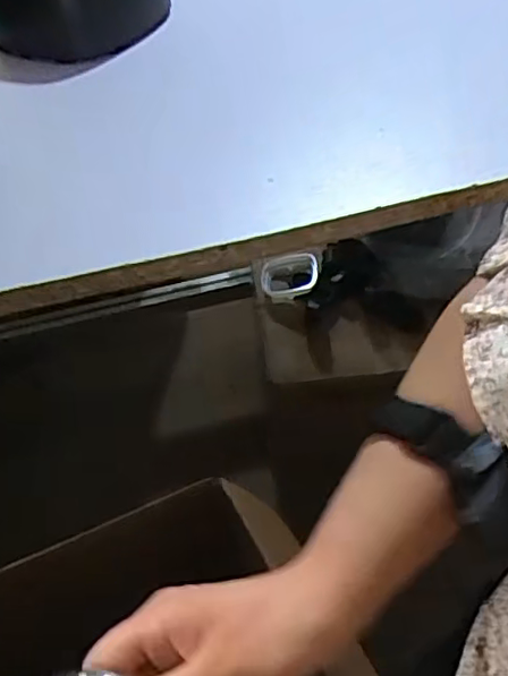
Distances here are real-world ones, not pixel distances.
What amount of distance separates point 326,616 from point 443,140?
0.81 m

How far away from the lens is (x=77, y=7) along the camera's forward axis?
540mm

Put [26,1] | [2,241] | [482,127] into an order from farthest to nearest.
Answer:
[482,127] > [2,241] > [26,1]

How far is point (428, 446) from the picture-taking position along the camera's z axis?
0.35 meters

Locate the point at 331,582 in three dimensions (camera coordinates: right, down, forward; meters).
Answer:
(0.038, 0.119, 0.319)

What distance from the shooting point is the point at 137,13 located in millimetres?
569

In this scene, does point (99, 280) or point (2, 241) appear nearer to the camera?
point (99, 280)

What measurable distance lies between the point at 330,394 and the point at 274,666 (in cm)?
64.8

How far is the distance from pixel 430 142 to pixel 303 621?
81.3 cm

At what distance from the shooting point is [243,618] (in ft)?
1.01

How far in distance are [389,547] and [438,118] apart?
2.505 feet

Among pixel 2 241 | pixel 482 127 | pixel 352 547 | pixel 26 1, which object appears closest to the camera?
pixel 352 547

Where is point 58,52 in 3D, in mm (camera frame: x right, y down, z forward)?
(-160, -233, 548)

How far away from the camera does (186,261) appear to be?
379mm

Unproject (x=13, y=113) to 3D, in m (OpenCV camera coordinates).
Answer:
(-0.204, -0.190, 0.565)

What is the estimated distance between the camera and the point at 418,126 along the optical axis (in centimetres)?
94.8

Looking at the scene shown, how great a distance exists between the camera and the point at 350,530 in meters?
0.33

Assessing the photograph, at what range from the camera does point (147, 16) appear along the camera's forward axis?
57.8 centimetres

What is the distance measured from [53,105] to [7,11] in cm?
8.0

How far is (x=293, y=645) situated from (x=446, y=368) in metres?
0.17

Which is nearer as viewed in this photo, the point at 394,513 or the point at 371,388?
the point at 394,513

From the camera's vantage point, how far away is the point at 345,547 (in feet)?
1.07

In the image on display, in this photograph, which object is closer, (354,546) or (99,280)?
(354,546)
